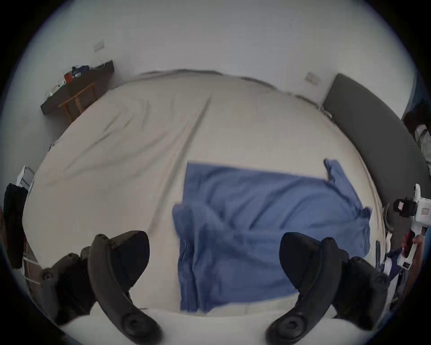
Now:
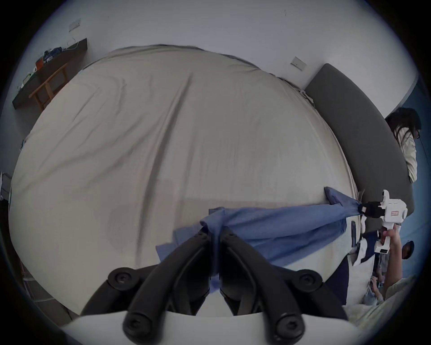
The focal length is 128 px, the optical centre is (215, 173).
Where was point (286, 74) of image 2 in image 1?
[303, 91]
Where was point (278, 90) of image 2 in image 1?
[295, 107]
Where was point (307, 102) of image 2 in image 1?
[326, 118]
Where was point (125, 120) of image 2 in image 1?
[148, 135]
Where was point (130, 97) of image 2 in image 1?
[154, 116]
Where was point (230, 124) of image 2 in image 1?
[246, 141]
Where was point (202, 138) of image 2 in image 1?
[218, 153]
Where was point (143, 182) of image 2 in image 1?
[159, 190]
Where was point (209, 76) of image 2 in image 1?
[227, 98]
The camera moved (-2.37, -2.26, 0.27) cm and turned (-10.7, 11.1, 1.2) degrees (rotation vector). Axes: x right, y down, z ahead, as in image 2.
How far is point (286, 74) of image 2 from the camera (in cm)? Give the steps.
Same point in image 1: (303, 91)
Lens distortion: too large to triangulate
Depth by eye: about 89.7 cm
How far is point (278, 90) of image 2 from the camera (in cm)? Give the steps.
Same point in image 1: (295, 107)
Lens distortion: too large to triangulate
Depth by eye: about 68.3 cm
